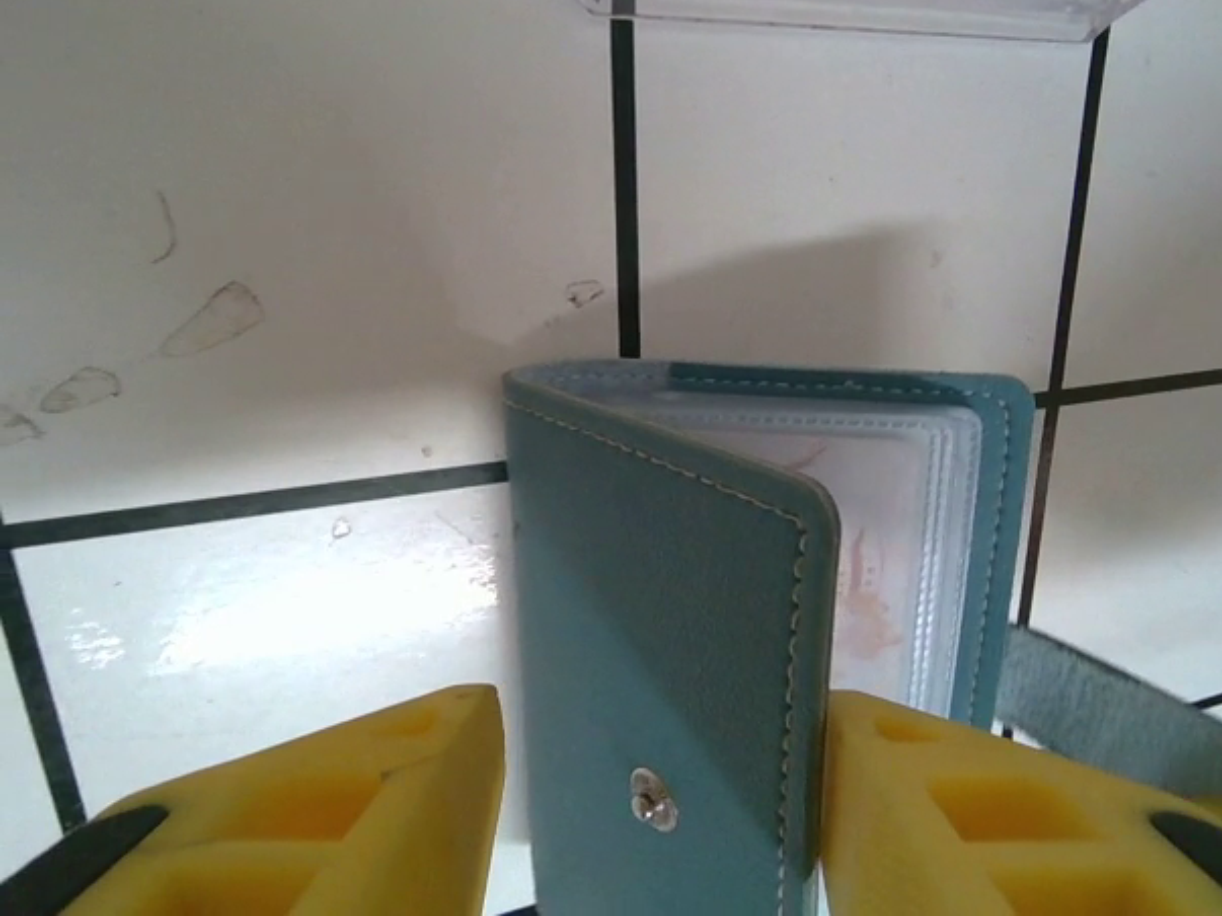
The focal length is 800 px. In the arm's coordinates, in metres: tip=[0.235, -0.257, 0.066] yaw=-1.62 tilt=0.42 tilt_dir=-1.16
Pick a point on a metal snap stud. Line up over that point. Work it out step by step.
Metal snap stud: pixel (655, 809)
Going straight down, the gripper lands at: (634, 692)
Gap right in the image: about 0.003 m
Gap up in the image: about -0.019 m
Image right, in the arm's axes = (cos(yaw), sin(yaw)) = (cos(-1.62), sin(-1.62)) = (-0.049, -0.999)
Image up, in the arm's axes = (-sin(yaw), cos(yaw)) = (0.999, -0.049)
Move = gap right * image right + gap up * image up = 0.003 * (-0.049, -0.999) + (-0.019) * (0.999, -0.049) = (-0.019, -0.002) m
Target = tip + move = (0.235, -0.257) + (-0.019, -0.002) = (0.216, -0.259) m
Length of the move = sqrt((-0.019)^2 + (-0.002)^2) = 0.019 m
Lined up to begin with (within 0.02 m)? 0.019 < 0.02, so yes
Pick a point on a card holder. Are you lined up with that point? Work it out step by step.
Card holder: pixel (700, 505)
Going straight down, the gripper lands at: (634, 692)
Gap right in the image: about 0.005 m
Gap up in the image: about 0.027 m
Image right, in the arm's axes = (cos(yaw), sin(yaw)) = (cos(-1.62), sin(-1.62)) = (-0.049, -0.999)
Image up, in the arm's axes = (-sin(yaw), cos(yaw)) = (0.999, -0.049)
Move = gap right * image right + gap up * image up = 0.005 * (-0.049, -0.999) + 0.027 * (0.999, -0.049) = (0.027, -0.006) m
Target = tip + move = (0.235, -0.257) + (0.027, -0.006) = (0.262, -0.263) m
Length of the move = sqrt(0.027^2 + (-0.006)^2) = 0.028 m
Lined up (within 0.02 m)? 0.028 >= 0.02, so no
